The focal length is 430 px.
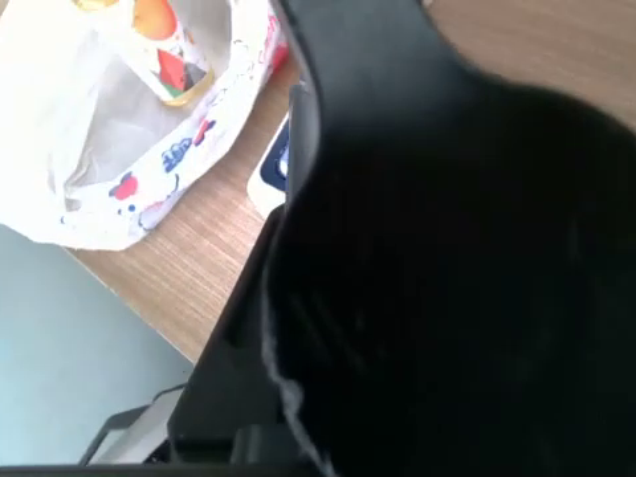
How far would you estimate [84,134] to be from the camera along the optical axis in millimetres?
440

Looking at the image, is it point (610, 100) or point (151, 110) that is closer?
point (610, 100)

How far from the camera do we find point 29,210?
0.387 meters

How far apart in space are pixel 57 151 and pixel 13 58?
0.086m

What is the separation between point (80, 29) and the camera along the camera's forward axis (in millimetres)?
406

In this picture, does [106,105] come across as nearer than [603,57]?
No

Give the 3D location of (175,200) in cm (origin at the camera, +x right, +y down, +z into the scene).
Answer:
(-12.4, -3.3, 38.3)

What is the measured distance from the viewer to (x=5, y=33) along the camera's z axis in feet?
1.187

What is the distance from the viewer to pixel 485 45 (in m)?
0.388

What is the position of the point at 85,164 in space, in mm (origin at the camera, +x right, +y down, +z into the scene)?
(-226, -72, 427)

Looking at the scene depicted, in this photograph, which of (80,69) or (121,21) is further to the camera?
(80,69)

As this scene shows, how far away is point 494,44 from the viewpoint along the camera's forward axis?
38.6 cm

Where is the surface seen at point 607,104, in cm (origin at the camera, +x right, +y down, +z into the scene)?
(23.6, -11.0, 34.3)

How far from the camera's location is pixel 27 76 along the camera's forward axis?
0.385m

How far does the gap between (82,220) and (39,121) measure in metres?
0.113

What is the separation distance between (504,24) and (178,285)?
374 mm

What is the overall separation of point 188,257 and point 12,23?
9.55 inches

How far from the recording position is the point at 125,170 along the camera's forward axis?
16.38 inches

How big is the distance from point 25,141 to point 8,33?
8.8cm

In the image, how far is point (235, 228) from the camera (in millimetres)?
372

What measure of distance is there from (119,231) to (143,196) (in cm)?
4.6
